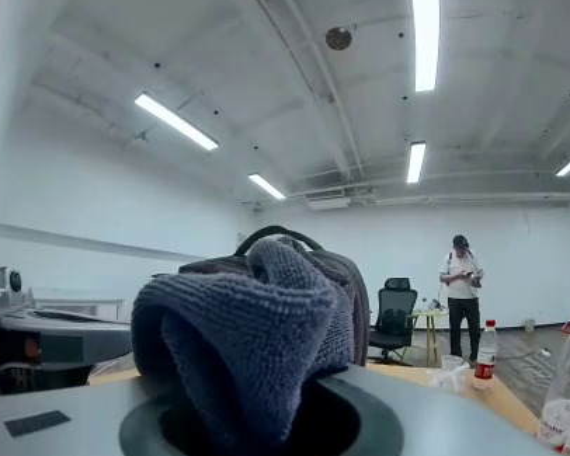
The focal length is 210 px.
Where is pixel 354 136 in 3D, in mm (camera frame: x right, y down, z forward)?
(1249, -1640, 3657)

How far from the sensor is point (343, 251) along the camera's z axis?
4831mm

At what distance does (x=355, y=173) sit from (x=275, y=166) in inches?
68.30

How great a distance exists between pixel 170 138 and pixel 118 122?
868mm

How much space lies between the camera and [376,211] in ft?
15.374

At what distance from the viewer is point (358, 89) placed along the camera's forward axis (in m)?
2.668

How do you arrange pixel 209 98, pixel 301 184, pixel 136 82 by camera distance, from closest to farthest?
1. pixel 136 82
2. pixel 209 98
3. pixel 301 184

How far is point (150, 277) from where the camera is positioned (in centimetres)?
322.2

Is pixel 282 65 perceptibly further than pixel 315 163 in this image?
No

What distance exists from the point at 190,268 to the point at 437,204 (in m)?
5.129

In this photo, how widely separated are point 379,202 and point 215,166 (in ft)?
11.538

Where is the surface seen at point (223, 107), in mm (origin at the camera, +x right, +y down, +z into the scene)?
(-853, -1776, 2843)

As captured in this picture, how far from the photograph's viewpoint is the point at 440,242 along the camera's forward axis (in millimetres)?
3913

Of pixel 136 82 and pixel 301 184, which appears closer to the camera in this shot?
pixel 136 82

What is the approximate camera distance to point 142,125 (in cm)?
276.5

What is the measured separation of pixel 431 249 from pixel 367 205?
1.687m

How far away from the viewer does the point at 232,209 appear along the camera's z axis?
17.334 feet

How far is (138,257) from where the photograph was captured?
10.007 ft

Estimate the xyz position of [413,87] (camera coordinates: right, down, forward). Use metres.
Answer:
(1.798, -1.971, 2.516)

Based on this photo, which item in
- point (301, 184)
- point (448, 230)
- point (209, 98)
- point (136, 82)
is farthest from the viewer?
point (301, 184)

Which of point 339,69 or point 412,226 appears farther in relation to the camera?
point 412,226

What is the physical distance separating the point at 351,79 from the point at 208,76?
182.1 cm

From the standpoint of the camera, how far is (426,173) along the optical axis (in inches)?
157.35
